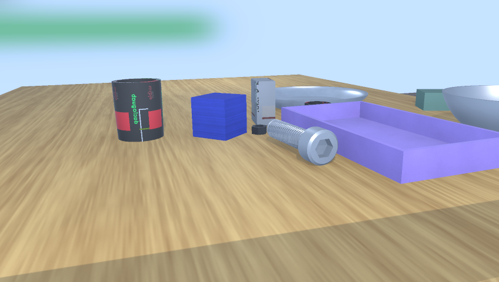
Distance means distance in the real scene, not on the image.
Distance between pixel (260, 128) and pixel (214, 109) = 2.3 inches
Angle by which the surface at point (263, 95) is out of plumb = 0°
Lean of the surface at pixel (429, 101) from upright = 0°
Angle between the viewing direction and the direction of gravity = 76°
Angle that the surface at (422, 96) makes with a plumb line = 0°
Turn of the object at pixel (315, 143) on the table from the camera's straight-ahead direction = 24°
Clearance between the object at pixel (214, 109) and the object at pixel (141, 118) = 1.3 inches
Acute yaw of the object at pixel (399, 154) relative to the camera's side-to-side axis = 70°
